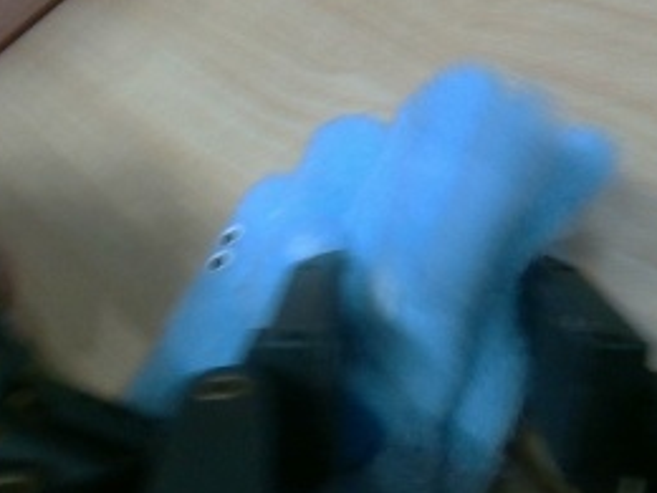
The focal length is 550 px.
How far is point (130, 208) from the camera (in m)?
0.157
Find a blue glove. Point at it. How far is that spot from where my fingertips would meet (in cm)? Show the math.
Where the fingertips would meet: at (419, 307), depth ≈ 11.2 cm
Blue glove: at (440, 193), depth ≈ 8.8 cm
Forward = object depth − fingertip depth = 8.8 − 11.2 = -2.4 cm
Right of the fingertips ≈ 0.2 cm
Down from the fingertips ≈ -2.0 cm
Total distance = √(forward² + right² + down²) = √((-2.4)² + 0.2² + (-2.0)²) = 3.1 cm
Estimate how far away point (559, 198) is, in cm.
9.3
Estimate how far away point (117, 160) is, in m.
0.168
